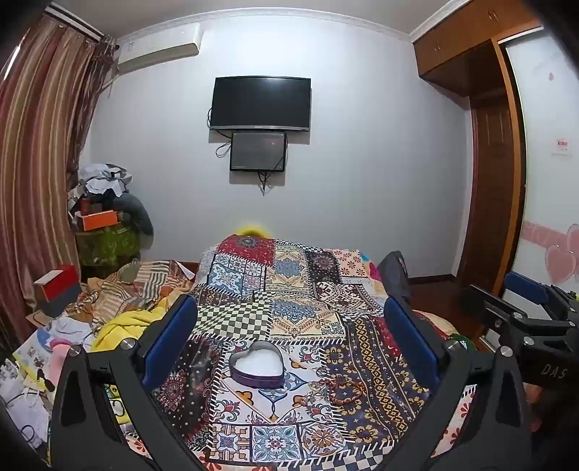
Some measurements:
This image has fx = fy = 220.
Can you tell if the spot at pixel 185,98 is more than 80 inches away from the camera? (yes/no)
No.

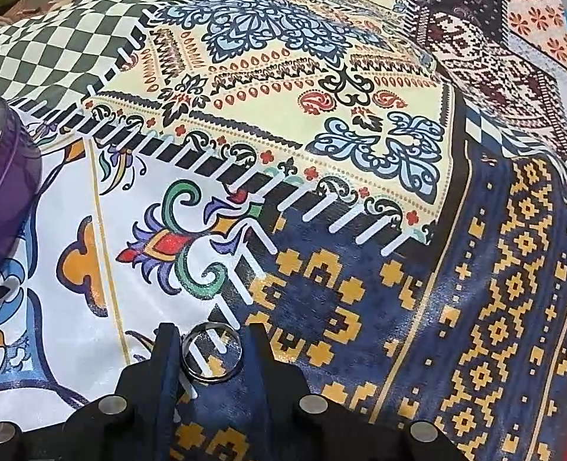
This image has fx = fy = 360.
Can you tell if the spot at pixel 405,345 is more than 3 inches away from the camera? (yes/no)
Yes.

